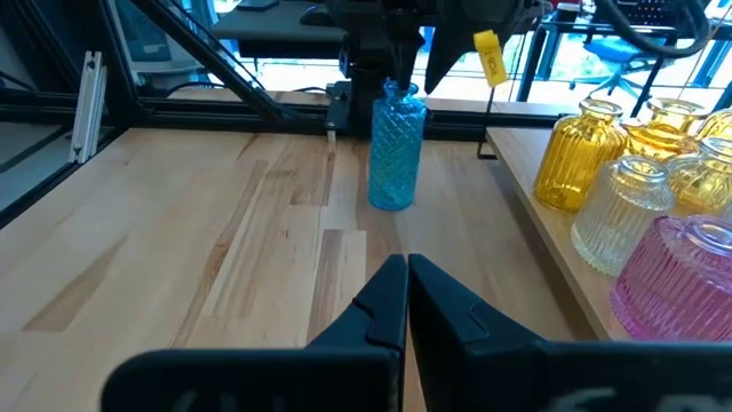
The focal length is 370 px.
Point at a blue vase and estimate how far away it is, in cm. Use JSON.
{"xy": [400, 110], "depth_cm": 35.5}
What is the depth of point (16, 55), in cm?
211.1
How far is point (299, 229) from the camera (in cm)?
38.7
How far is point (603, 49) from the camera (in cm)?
305.8
